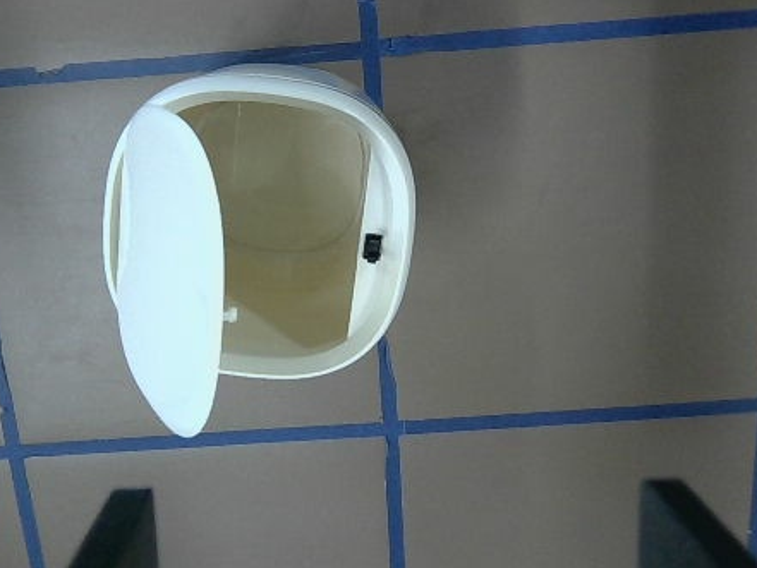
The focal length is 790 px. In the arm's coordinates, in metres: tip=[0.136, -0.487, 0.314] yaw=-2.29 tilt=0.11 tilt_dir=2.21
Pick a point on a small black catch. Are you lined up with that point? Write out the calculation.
Small black catch: pixel (371, 251)
Where the gripper would land: (372, 263)
Error right in the image ~ 0.000 m
Error up in the image ~ 0.006 m
Image right, in the arm's axes = (cos(yaw), sin(yaw)) = (cos(-2.29), sin(-2.29)) = (-0.659, -0.752)
Image up, in the arm's axes = (-sin(yaw), cos(yaw)) = (0.752, -0.659)
Move = error right * image right + error up * image up = 0.000 * (-0.659, -0.752) + 0.006 * (0.752, -0.659) = (0.005, -0.004) m
Goal = tip + move = (0.136, -0.487) + (0.005, -0.004) = (0.141, -0.491) m
Length of the move = sqrt(0.005**2 + (-0.004)**2) = 0.006 m
Lined up (within 0.02 m)? 0.006 < 0.02, so yes
